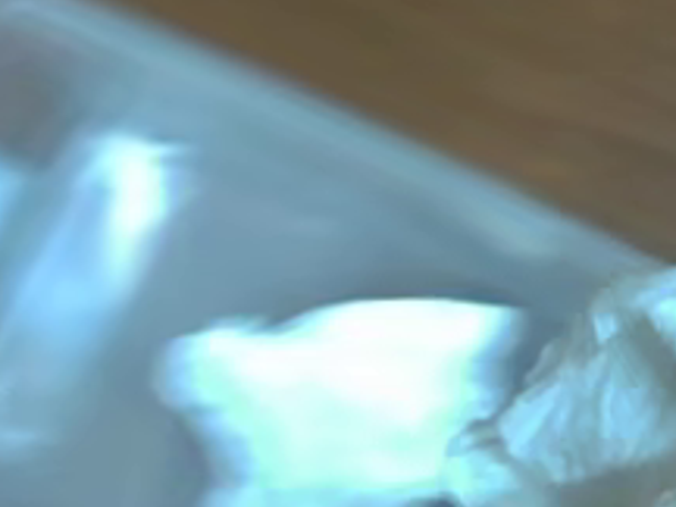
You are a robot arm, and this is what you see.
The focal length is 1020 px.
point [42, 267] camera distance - 47 centimeters.
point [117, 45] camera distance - 40 centimeters.
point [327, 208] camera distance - 44 centimeters.
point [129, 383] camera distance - 45 centimeters.
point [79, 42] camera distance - 41 centimeters.
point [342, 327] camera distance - 40 centimeters.
